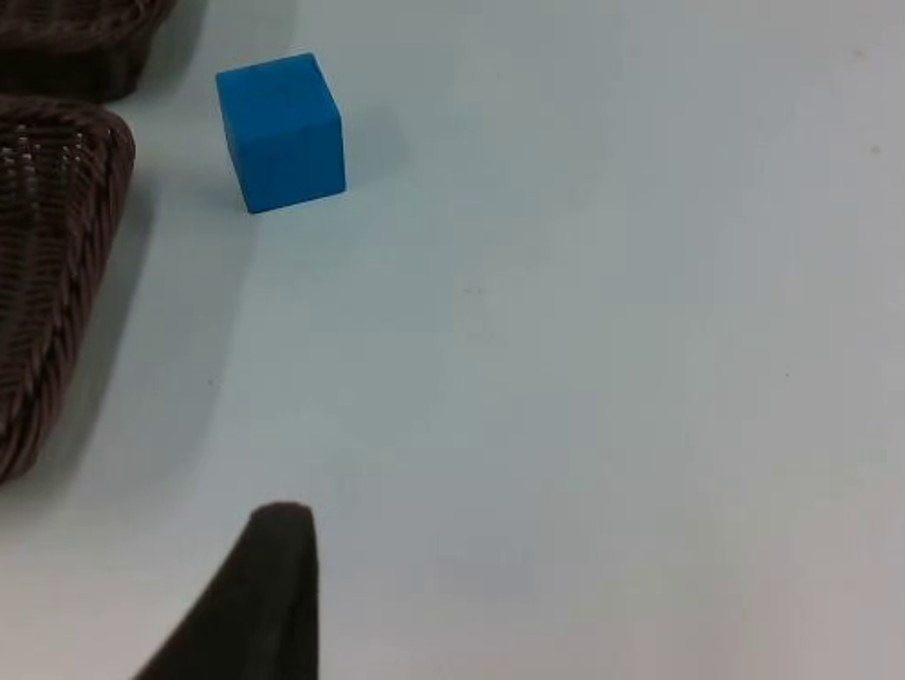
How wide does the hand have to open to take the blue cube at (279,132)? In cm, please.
5.1 centimetres
